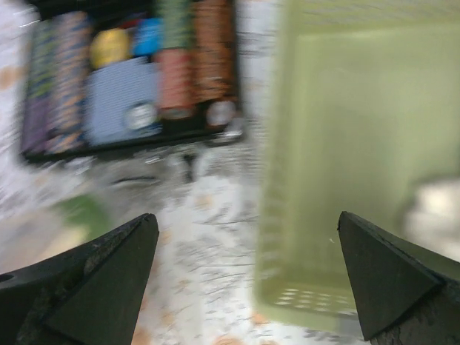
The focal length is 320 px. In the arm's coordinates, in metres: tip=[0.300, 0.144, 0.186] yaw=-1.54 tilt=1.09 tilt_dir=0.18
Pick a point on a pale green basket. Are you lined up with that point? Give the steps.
Pale green basket: at (380, 57)
Where the gripper would land if lowered vertically: (301, 233)
Gap right in the image ≈ 0.087 m
Gap up in the image ≈ 0.176 m
Image right, in the arm's axes = (cos(yaw), sin(yaw)) = (cos(-1.54), sin(-1.54)) = (0.031, -1.000)
Image up, in the arm's axes = (-sin(yaw), cos(yaw)) = (1.000, 0.031)
Move = gap right × image right + gap up × image up = 0.087 × (0.031, -1.000) + 0.176 × (1.000, 0.031) = (0.179, -0.082) m
Goal = tip + move = (0.300, 0.144) + (0.179, -0.082) = (0.479, 0.062) m
Distance to move = √(0.179² + (-0.082)²) = 0.197 m
Lined up (within 0.02 m)? 0.197 ≥ 0.02, so no
